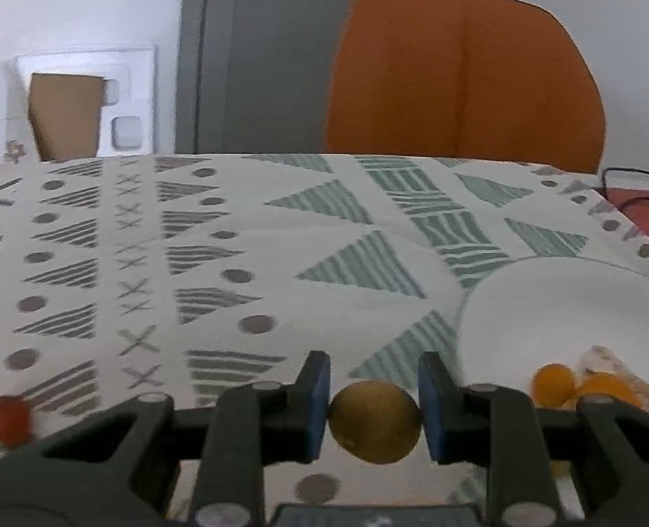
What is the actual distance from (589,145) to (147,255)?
68.6 centimetres

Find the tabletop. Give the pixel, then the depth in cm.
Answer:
(257,222), 35.4 cm

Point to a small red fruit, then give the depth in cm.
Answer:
[8,418], 18.5 cm

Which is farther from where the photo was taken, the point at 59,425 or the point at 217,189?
the point at 217,189

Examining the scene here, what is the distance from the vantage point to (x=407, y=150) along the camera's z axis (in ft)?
2.26

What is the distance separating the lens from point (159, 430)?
88 mm

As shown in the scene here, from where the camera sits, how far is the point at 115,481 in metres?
0.07

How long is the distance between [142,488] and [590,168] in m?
0.82

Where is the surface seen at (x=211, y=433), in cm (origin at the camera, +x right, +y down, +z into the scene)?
(-2.0, 2.9, 8.5)

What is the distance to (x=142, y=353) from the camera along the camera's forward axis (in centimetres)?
24.2

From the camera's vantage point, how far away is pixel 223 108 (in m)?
1.56

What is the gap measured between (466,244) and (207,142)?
138.7 centimetres

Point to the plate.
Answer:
[586,313]

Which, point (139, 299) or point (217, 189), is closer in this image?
point (139, 299)

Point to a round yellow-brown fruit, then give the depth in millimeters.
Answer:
(374,423), 126 millimeters

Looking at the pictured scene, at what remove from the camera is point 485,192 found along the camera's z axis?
44.4cm

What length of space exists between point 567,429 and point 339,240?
0.27 meters

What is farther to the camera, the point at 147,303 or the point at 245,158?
the point at 245,158

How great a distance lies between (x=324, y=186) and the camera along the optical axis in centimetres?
41.0

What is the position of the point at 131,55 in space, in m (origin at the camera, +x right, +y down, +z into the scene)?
(-0.581, -0.601, 1.379)

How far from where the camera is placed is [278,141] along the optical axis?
1673 millimetres
